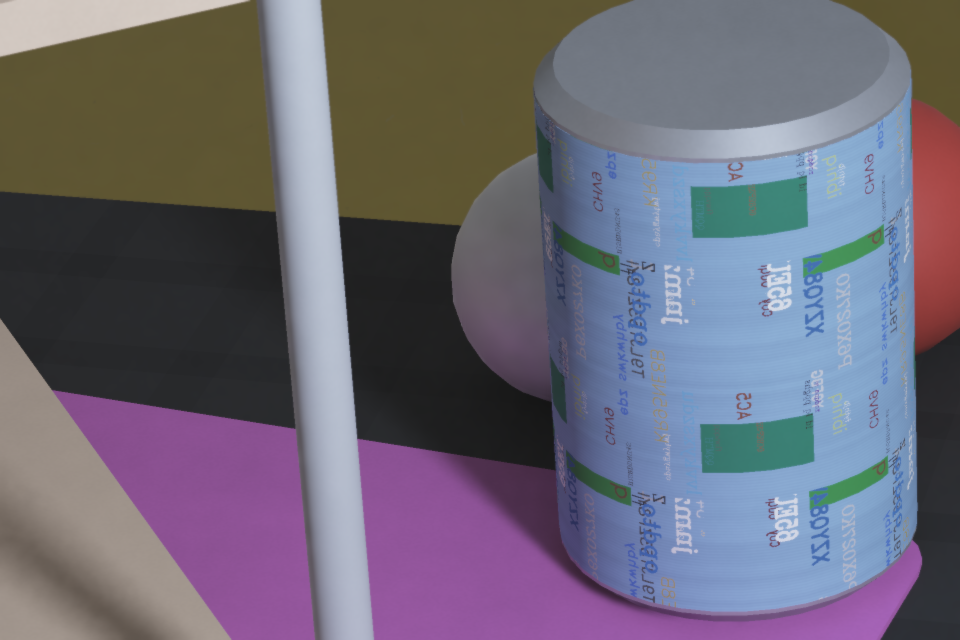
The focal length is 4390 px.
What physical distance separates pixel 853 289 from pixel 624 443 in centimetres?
5.6

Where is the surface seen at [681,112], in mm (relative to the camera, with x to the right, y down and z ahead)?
(38, -40, 839)

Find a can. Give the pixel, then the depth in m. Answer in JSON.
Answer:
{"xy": [730, 302], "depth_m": 0.845}

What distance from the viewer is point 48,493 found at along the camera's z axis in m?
0.93

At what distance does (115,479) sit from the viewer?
93.1 centimetres

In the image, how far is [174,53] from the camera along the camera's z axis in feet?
8.81

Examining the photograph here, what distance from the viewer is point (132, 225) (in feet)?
3.47

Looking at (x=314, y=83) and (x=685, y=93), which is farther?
(x=685, y=93)

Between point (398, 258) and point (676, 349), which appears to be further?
point (398, 258)

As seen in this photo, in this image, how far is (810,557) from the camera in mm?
875

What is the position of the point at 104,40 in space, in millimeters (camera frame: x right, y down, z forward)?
(-231, -172, 2709)

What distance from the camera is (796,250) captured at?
0.84 meters

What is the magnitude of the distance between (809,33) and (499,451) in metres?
0.14

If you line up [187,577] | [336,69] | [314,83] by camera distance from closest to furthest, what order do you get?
[314,83]
[187,577]
[336,69]

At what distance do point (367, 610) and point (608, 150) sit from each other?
107mm

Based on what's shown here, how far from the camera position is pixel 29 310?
1023 millimetres

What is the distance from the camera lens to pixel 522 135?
2557 mm

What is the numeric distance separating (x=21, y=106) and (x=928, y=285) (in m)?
1.73
